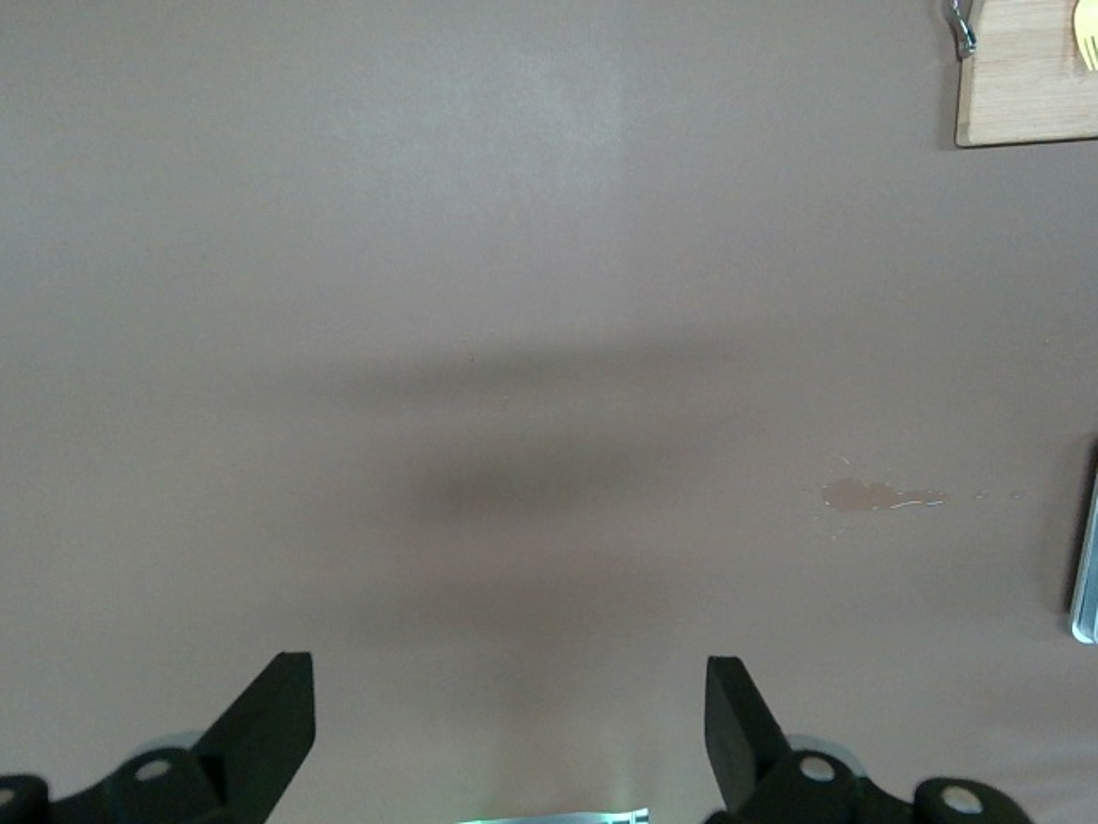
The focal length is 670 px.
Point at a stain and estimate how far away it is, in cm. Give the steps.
Pixel: (848, 496)
Endpoints: (824, 494), (947, 494)
Size in pixels = 947 − 824 = 123 px
Physical size ≈ 11.2 cm
Distance = focal length × physical size / size in pixels = 670 × 11.2 / 123 = 61.0 cm
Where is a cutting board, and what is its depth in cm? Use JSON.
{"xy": [1026, 84], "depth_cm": 48.3}
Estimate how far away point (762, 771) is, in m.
0.112
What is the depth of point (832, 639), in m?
0.619
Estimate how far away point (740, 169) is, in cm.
49.3
